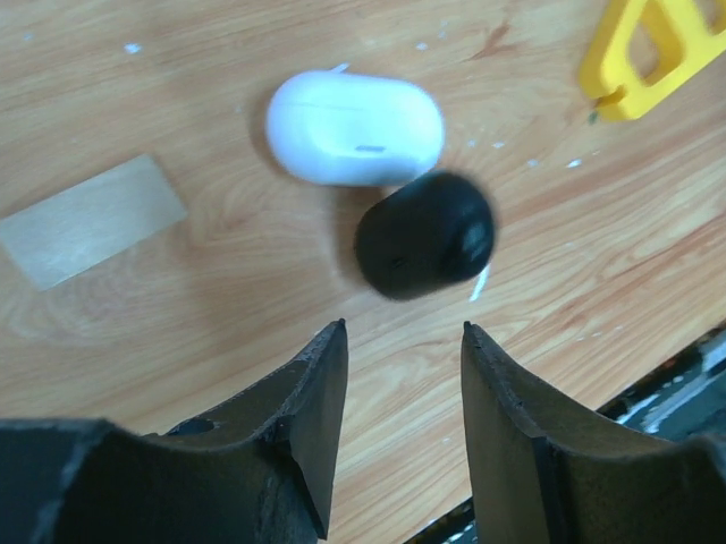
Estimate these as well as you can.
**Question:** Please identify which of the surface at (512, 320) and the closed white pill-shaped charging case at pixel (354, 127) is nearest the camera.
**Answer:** the closed white pill-shaped charging case at pixel (354, 127)

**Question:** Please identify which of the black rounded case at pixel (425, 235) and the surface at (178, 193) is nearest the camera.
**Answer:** the black rounded case at pixel (425, 235)

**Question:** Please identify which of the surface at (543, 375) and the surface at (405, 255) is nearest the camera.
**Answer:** the surface at (405, 255)

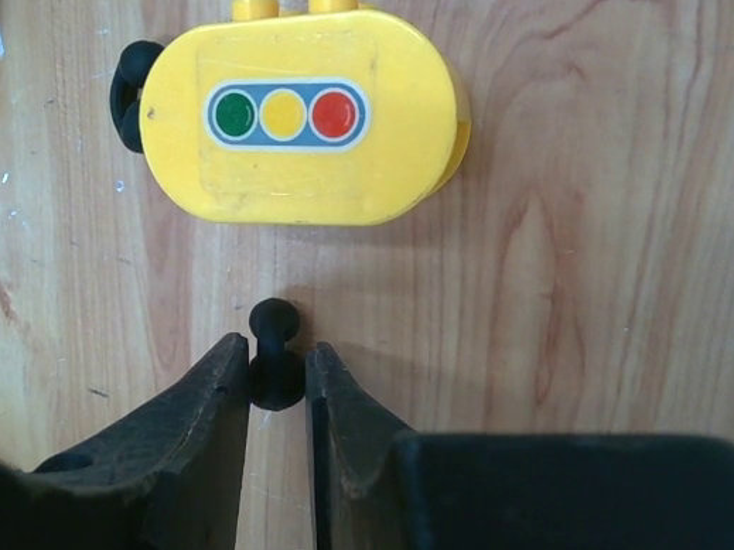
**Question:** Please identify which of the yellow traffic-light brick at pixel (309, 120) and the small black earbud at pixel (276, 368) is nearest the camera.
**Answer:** the yellow traffic-light brick

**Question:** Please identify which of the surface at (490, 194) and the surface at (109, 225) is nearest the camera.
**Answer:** the surface at (490, 194)

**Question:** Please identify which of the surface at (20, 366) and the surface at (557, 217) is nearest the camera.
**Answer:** the surface at (557, 217)

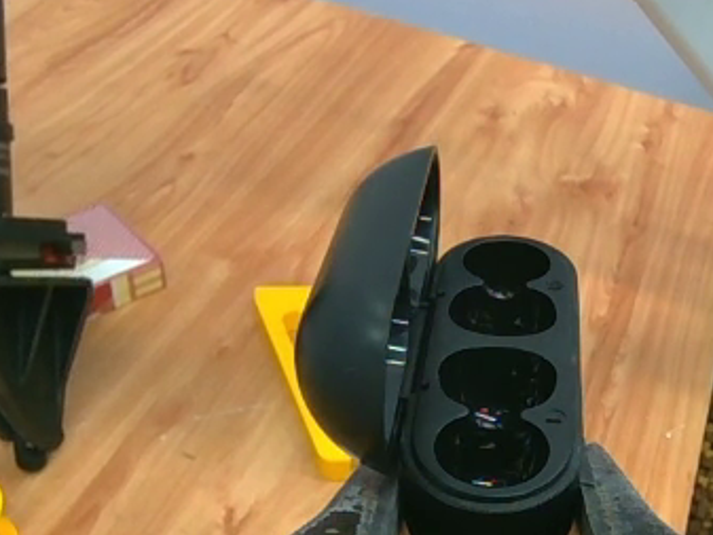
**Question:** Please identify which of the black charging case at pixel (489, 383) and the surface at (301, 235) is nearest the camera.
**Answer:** the black charging case at pixel (489, 383)

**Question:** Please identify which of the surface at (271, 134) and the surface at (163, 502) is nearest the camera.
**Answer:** the surface at (163, 502)

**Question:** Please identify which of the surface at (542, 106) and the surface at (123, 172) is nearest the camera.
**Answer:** the surface at (123, 172)

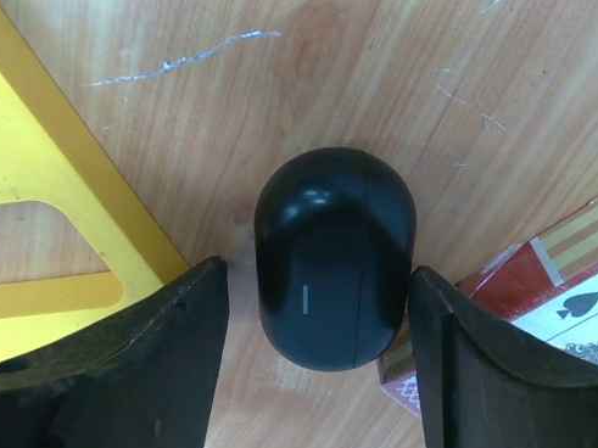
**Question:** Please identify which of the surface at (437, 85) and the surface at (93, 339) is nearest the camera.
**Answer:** the surface at (93, 339)

